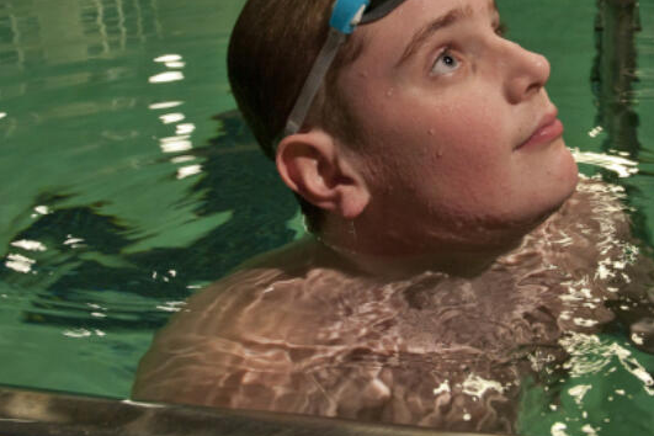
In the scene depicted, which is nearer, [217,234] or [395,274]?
[395,274]

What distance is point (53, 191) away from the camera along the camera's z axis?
8.07 feet

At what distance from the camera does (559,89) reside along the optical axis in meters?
2.98

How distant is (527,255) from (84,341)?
2.47 ft

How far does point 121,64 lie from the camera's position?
3.57 m

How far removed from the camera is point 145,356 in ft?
5.18

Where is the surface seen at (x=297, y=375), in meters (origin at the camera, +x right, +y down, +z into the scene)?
(-0.04, 0.21, 1.41)

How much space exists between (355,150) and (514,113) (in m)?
0.22

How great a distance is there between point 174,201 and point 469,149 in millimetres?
1189

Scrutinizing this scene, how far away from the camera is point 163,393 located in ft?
4.64

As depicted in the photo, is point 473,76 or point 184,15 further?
point 184,15

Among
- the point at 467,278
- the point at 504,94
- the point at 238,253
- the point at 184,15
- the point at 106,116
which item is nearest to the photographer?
the point at 504,94

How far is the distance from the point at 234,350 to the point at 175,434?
52 centimetres

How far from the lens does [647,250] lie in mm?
1872

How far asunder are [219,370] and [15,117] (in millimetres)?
1836

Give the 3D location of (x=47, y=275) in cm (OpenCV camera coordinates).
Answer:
(-53, 11, 203)

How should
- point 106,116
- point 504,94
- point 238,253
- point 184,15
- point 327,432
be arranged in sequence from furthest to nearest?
point 184,15 → point 106,116 → point 238,253 → point 504,94 → point 327,432

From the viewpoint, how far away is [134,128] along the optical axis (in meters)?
2.88

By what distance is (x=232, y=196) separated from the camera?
2.39 m

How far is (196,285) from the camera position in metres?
1.98

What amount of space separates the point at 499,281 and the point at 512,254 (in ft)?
0.27

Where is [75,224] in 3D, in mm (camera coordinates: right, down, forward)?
(-541, 11, 2276)

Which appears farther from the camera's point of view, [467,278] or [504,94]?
[467,278]
